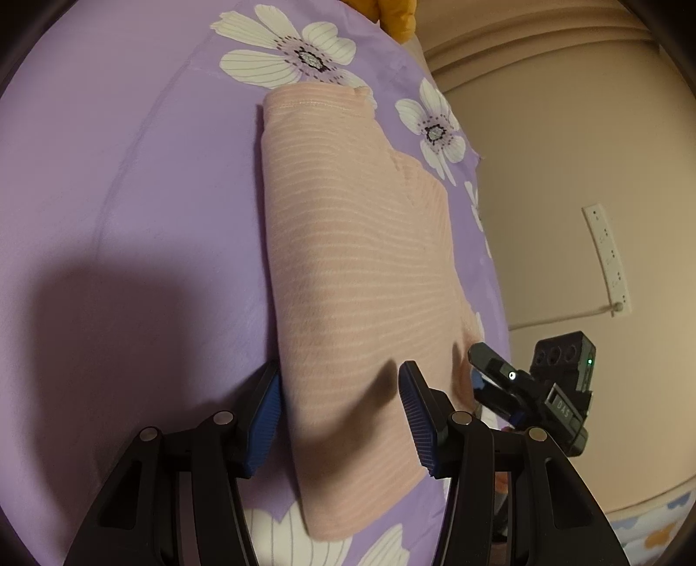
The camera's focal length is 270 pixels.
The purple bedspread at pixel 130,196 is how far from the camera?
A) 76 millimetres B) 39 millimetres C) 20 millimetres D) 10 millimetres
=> A) 76 millimetres
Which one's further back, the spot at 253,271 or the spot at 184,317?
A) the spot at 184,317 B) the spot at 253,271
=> B) the spot at 253,271
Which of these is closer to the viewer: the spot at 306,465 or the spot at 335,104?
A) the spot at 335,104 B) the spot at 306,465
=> B) the spot at 306,465
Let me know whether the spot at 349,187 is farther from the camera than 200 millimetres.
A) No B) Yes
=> A) No
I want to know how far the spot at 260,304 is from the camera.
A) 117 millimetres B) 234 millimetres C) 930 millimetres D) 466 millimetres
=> A) 117 millimetres
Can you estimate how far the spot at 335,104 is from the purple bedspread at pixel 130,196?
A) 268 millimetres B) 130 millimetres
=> B) 130 millimetres
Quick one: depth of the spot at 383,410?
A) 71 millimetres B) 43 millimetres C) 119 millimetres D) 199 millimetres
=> C) 119 millimetres
